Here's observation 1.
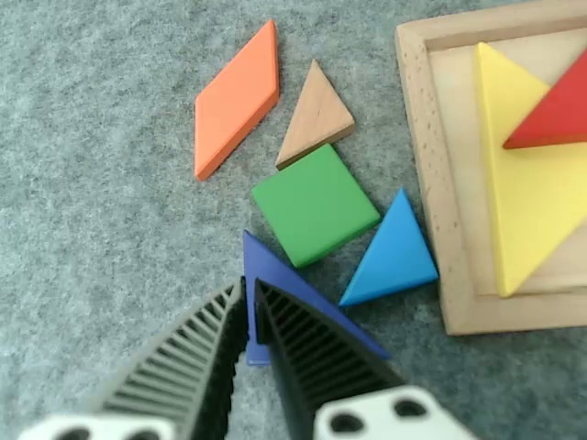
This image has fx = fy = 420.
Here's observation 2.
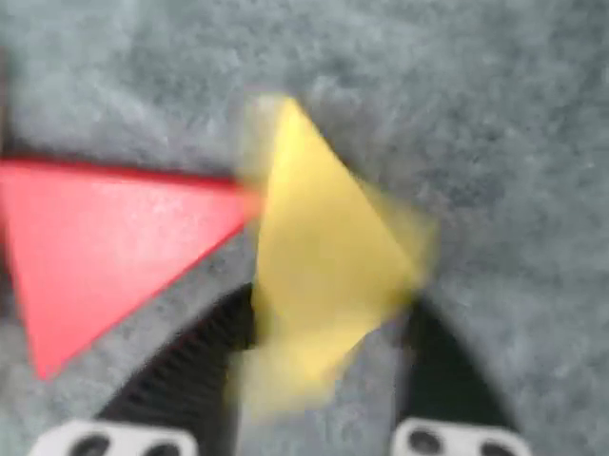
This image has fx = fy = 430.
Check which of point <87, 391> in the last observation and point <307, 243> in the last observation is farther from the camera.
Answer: point <87, 391> in the last observation
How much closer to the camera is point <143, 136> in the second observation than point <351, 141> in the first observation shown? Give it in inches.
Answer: 2.2 inches
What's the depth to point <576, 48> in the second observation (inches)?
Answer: 3.9 inches
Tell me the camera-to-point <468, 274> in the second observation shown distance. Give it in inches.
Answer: 4.8 inches
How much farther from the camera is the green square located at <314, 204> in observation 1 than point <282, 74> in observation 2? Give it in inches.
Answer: 1.8 inches
